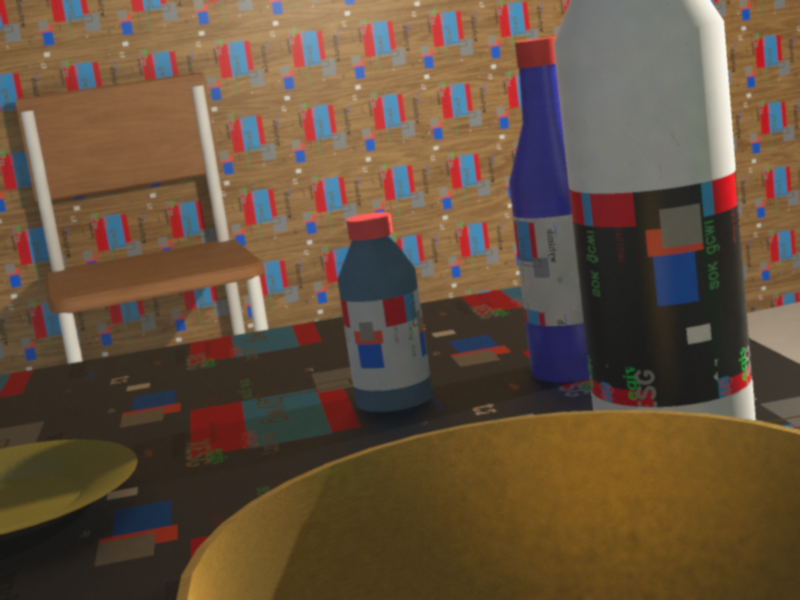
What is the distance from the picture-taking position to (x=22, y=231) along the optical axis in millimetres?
2868

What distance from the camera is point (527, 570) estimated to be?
0.45 metres

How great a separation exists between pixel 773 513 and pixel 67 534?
0.44 meters

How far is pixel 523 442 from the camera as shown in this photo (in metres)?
0.44

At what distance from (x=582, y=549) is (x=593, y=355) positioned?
0.25m

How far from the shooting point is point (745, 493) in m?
0.41

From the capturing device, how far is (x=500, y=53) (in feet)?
10.21

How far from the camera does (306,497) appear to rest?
1.347ft

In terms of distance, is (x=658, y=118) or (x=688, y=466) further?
(x=658, y=118)

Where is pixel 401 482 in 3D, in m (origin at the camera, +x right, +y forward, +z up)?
(0.001, 0.433, -0.063)

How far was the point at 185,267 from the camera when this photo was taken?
2.65 m

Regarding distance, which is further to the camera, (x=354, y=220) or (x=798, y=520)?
(x=354, y=220)

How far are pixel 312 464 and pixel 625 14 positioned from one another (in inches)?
12.91

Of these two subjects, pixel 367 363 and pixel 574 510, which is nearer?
pixel 574 510

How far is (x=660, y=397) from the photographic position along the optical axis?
66.0cm

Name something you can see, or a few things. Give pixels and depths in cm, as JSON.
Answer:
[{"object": "bottle", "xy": [382, 319], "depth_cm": 84.0}]

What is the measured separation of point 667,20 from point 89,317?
8.149ft

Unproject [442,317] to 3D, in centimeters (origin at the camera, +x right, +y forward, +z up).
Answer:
(3.7, 110.0, -1.5)
